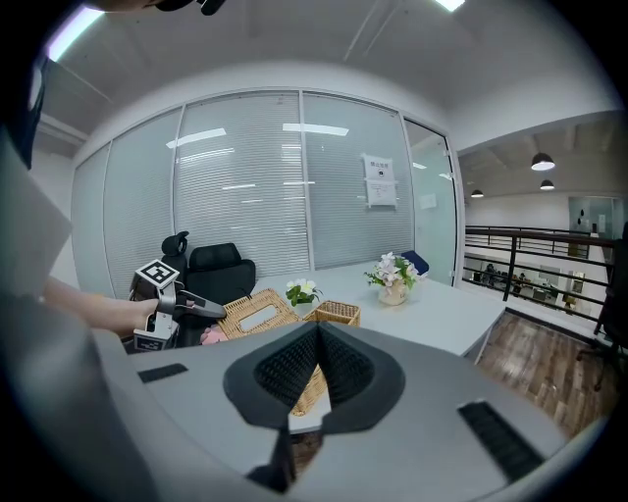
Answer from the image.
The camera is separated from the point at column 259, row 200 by 103.5 centimetres.
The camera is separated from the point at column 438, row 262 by 156.2 centimetres.
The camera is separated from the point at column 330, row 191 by 114.5 centimetres.
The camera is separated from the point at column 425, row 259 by 148.0 centimetres.
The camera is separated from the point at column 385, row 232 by 129.5 centimetres.
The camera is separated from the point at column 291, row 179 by 106.9 centimetres.
